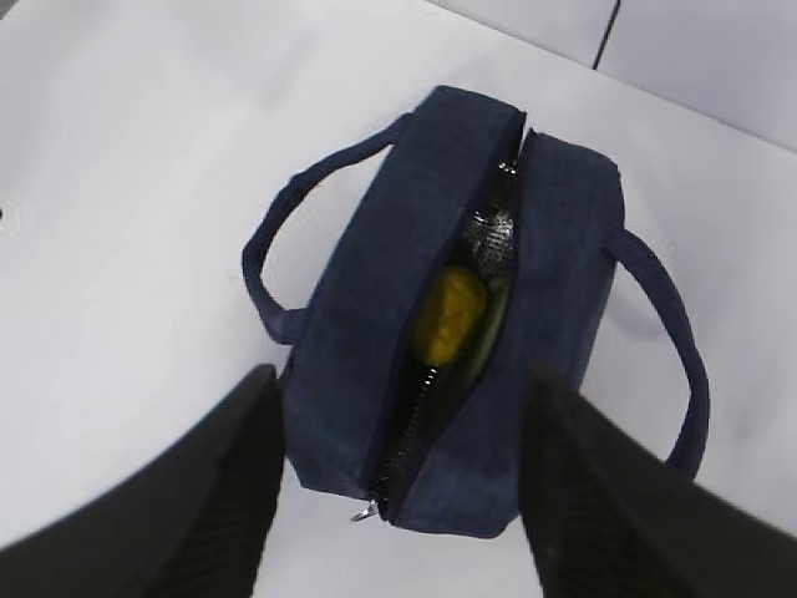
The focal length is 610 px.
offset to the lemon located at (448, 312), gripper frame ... 37 millimeters to the right, 103 millimeters down and 233 millimeters forward
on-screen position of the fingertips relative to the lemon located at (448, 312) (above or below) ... below
